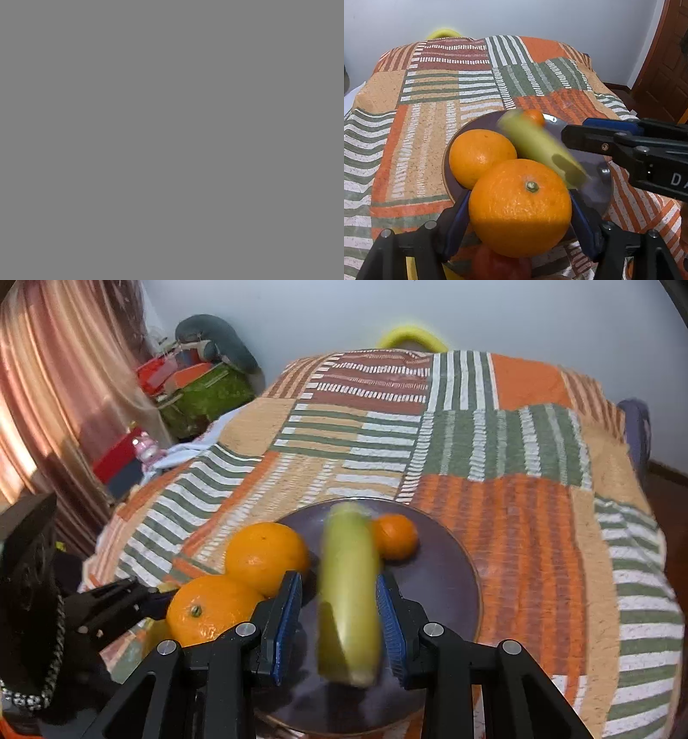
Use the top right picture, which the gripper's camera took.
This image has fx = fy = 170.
**Measure the straight-line distance from the point at x=432, y=204 to the red fruit @ x=502, y=271.
A) 0.38 m
B) 0.09 m
C) 0.19 m**
B) 0.09 m

**The point at x=465, y=58 and the red fruit @ x=502, y=271: which of them is farther from the lens?
A) the point at x=465, y=58
B) the red fruit @ x=502, y=271**
A) the point at x=465, y=58

**i need the depth for the point at x=516, y=64
A) 0.38 m
B) 0.18 m**
A) 0.38 m

**camera-to-point at x=442, y=104 minus camera-to-point at x=432, y=204?
A) 0.07 m
B) 0.22 m
C) 0.13 m**
C) 0.13 m

**Work out how far the point at x=587, y=69 is from the camera's viewpoint.
A) 0.09 m
B) 0.90 m
C) 0.20 m
D) 0.42 m**
D) 0.42 m

**Pick the farther one: the point at x=542, y=13 or the point at x=398, y=153.
A) the point at x=398, y=153
B) the point at x=542, y=13**
B) the point at x=542, y=13

